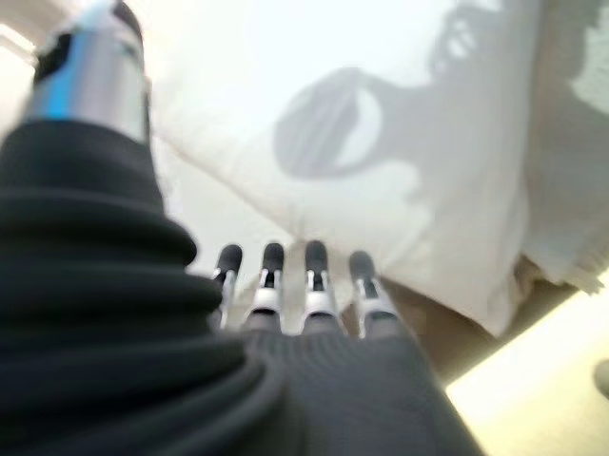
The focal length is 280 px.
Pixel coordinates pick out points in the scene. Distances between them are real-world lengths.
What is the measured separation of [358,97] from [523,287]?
27.7 centimetres

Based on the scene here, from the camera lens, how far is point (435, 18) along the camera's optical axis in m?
0.227

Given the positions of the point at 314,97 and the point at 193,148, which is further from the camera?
the point at 193,148

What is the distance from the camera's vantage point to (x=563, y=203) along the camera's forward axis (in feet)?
0.869

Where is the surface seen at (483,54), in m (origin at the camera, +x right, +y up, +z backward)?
(0.163, 0.141, -0.225)

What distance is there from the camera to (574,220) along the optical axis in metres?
0.268

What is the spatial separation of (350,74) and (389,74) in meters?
0.034

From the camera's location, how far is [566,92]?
25.2cm

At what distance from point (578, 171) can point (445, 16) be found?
186 millimetres

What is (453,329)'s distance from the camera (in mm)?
342

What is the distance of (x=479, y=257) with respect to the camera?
266 mm

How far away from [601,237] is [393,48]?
0.906 ft

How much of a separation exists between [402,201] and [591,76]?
205 mm

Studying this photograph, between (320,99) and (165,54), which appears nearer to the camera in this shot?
(320,99)

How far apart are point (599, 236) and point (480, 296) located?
13.2 centimetres

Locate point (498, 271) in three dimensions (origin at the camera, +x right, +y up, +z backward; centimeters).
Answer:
(21.0, -3.9, -27.2)

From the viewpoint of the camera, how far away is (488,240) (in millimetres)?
261

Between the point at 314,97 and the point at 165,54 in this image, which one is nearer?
the point at 314,97

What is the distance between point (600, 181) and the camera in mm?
253

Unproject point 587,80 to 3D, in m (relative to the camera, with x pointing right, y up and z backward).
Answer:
(0.278, 0.136, -0.246)

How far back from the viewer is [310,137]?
0.902 feet
